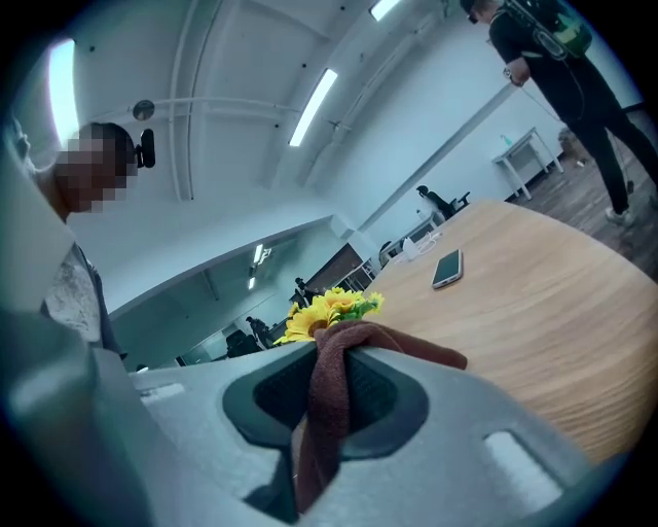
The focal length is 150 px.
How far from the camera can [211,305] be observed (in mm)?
4751

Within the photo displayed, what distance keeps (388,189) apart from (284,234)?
2.204 metres

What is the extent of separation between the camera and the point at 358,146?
2694mm

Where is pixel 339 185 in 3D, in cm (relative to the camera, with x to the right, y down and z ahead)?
(19.1, -182.3, 336.7)

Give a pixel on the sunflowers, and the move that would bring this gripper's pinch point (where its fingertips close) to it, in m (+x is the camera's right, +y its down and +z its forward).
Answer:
(326,307), offset (-0.001, 0.010, 0.119)

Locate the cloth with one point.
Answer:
[326, 395]

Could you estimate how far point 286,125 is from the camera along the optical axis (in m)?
2.009

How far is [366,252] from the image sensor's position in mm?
3719

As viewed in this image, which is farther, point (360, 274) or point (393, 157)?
point (360, 274)

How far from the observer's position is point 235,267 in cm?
454.4

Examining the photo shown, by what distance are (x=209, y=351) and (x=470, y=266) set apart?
6.973m

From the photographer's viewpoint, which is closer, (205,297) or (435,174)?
(435,174)

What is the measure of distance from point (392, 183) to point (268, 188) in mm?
2478

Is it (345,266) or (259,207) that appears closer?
(259,207)

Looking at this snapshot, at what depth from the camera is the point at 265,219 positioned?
2.559 m

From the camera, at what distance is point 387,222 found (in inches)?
127.29

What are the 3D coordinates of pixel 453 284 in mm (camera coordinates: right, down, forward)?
(273, 44, 294)

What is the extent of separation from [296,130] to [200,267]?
90.43 inches

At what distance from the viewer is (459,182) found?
6.735 feet
